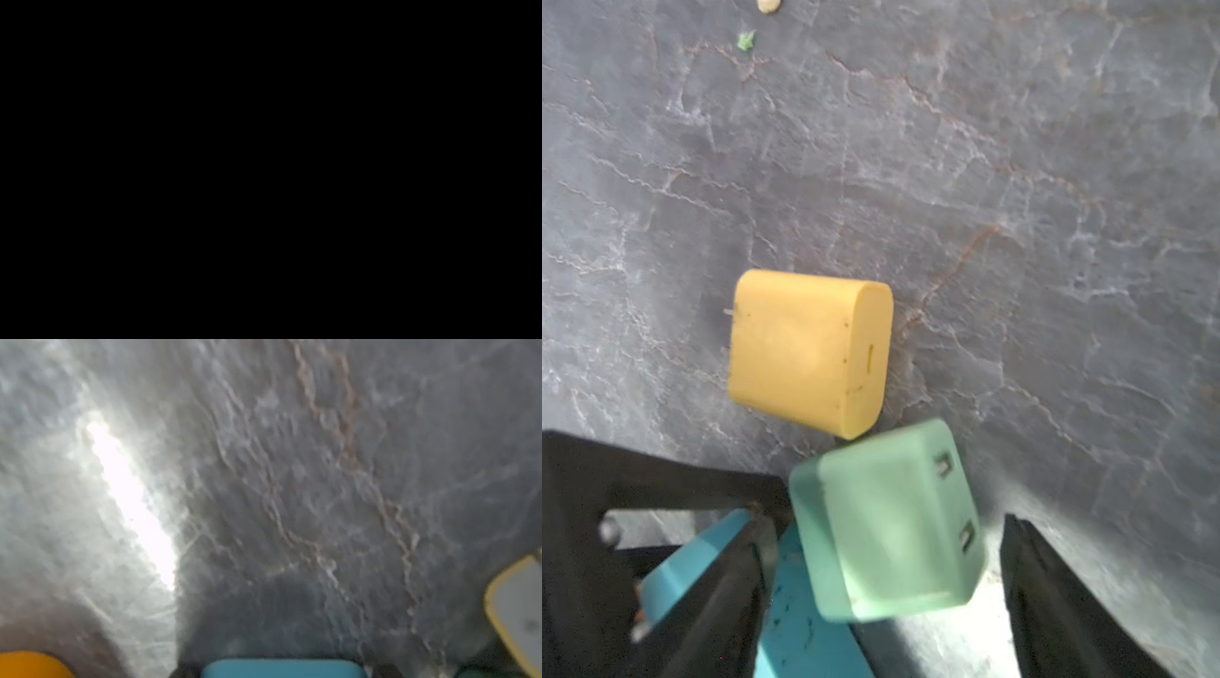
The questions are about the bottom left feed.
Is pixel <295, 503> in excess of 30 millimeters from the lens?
yep
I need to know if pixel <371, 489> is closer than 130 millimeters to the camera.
yep
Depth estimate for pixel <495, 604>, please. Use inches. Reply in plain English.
From where the picture was taken, pixel <495, 604> is about 3.1 inches away.
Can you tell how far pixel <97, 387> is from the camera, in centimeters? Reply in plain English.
The camera is separated from pixel <97, 387> by 5.6 centimeters.
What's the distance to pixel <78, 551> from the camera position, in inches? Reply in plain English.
The depth of pixel <78, 551> is 2.9 inches.
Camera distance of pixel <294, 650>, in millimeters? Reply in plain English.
Pixel <294, 650> lies at roughly 95 millimeters from the camera.
